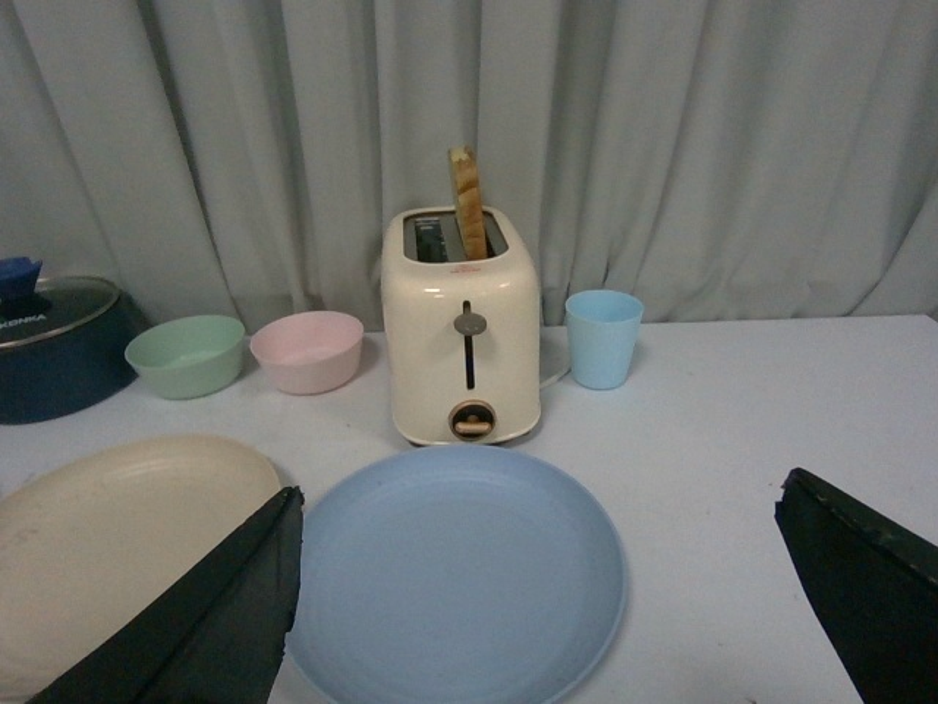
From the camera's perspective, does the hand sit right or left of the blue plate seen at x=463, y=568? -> Right.
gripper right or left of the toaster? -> Right.
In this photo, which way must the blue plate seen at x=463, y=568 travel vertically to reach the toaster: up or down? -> Up.
